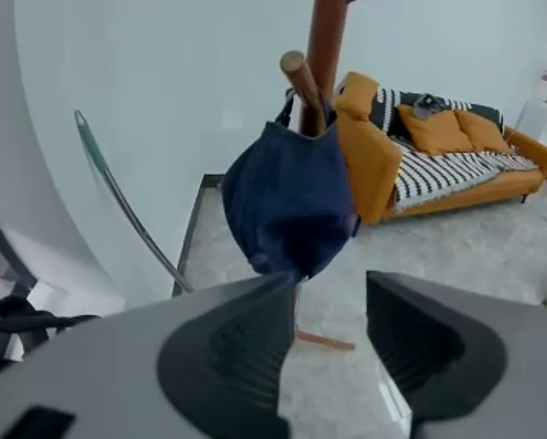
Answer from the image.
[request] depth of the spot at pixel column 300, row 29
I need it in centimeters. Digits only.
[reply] 84.6
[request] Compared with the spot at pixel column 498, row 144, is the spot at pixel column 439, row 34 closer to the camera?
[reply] yep
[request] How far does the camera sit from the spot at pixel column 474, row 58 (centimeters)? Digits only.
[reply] 89.6
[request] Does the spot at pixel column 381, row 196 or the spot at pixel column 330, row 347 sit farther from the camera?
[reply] spot at pixel column 381, row 196
